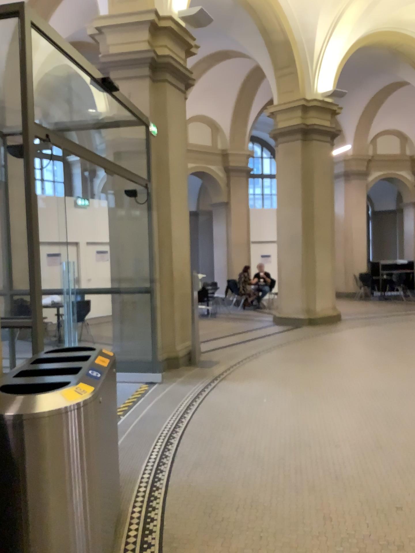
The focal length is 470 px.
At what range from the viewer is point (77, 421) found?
1.92 metres

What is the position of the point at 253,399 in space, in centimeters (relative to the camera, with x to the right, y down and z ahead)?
(47, 131, 489)

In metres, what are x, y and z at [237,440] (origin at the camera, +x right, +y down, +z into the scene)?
(0.24, 1.37, 3.86)

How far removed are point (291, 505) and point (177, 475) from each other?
0.84 meters

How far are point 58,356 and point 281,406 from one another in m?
2.71

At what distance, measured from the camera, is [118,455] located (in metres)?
3.61

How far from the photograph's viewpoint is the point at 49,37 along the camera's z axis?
3.47 m

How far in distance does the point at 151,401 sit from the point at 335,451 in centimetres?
206

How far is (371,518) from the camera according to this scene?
2.72 m

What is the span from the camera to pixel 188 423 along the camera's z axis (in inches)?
169

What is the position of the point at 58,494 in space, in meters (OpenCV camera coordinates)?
(-0.60, 0.87, 1.85)

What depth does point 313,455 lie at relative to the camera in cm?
354

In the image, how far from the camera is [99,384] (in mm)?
2441

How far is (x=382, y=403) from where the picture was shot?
4617mm

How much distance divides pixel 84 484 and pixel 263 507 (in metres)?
1.34

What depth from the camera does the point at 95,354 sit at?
8.83 feet
